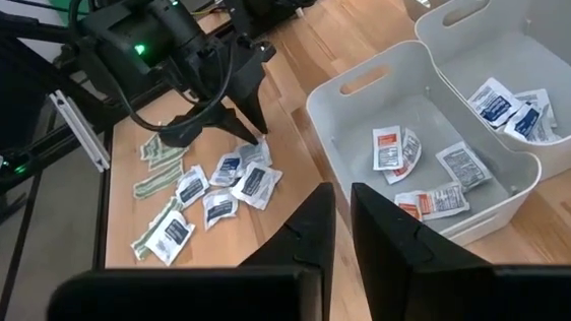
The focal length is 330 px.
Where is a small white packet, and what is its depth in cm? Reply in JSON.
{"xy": [495, 103], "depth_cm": 34.1}
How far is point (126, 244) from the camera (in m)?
0.44
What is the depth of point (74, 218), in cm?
185.0
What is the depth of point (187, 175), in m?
0.47
